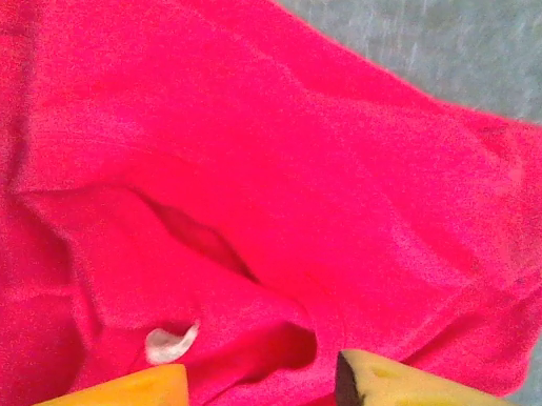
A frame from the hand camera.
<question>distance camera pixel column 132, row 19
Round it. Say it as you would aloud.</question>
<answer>Fifteen centimetres</answer>
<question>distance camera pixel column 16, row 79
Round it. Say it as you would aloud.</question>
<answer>Fifteen centimetres</answer>
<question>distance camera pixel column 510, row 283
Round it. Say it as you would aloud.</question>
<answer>Twenty-seven centimetres</answer>
